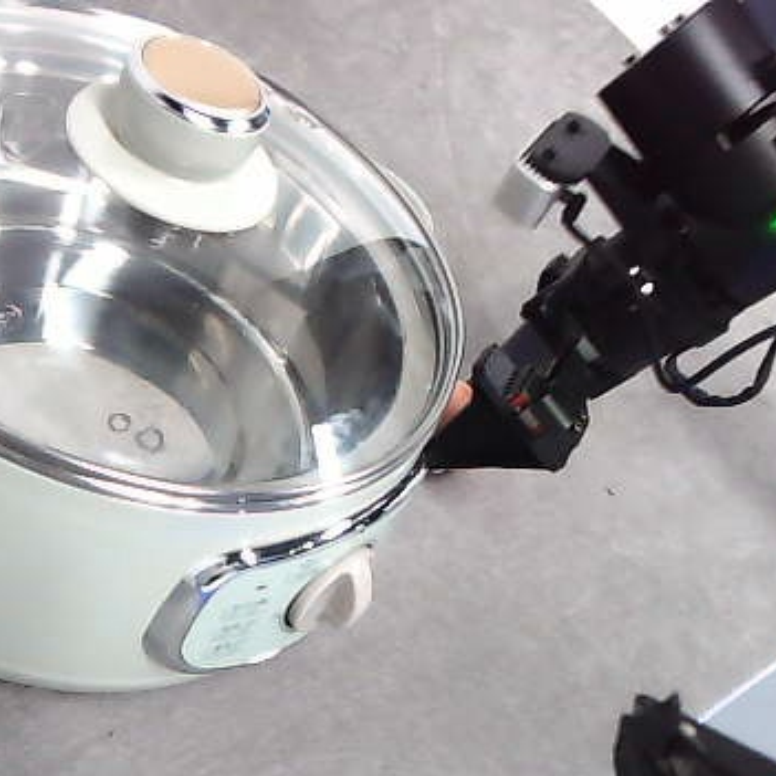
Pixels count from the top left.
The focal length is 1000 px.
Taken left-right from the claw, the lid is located seven centimetres to the left.
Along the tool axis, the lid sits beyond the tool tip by thirty-five centimetres.
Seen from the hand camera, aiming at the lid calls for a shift up.
